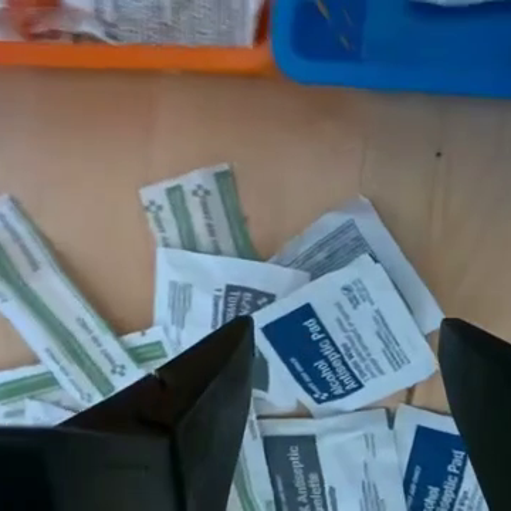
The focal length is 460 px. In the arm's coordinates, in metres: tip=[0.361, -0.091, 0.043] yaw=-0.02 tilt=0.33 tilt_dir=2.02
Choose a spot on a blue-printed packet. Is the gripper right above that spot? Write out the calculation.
Blue-printed packet: at (341, 341)
Going straight down, the gripper lands at: (341, 313)
Error right in the picture ≈ 0.000 m
Error up in the picture ≈ -0.010 m
Picture right, in the arm's axes = (cos(yaw), sin(yaw)) = (cos(-0.02), sin(-0.02)) = (1.000, -0.020)
Picture up, in the arm's axes = (-sin(yaw), cos(yaw)) = (0.020, 1.000)
Move = error right × picture right + error up × picture up = 0.000 × (1.000, -0.020) + (-0.010) × (0.020, 1.000) = (0.000, -0.010) m
New position = tip + move = (0.361, -0.091) + (0.000, -0.010) = (0.361, -0.101) m
Distance to move = √(0.000² + (-0.010)²) = 0.010 m
Lined up (within 0.02 m)? 0.010 < 0.02, so yes
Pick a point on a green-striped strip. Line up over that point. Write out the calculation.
Green-striped strip: at (24, 284)
Going straight down, the gripper lands at: (341, 313)
Error right in the picture ≈ -0.119 m
Error up in the picture ≈ 0.007 m
Picture right, in the arm's axes = (cos(yaw), sin(yaw)) = (cos(-0.02), sin(-0.02)) = (1.000, -0.020)
Picture up, in the arm's axes = (-sin(yaw), cos(yaw)) = (0.020, 1.000)
Move = error right × picture right + error up × picture up = -0.119 × (1.000, -0.020) + 0.007 × (0.020, 1.000) = (-0.119, 0.009) m
New position = tip + move = (0.361, -0.091) + (-0.119, 0.009) = (0.242, -0.082) m
Distance to move = √((-0.119)² + 0.009²) = 0.119 m
Lined up already (within 0.02 m)? 0.119 ≥ 0.02, so no
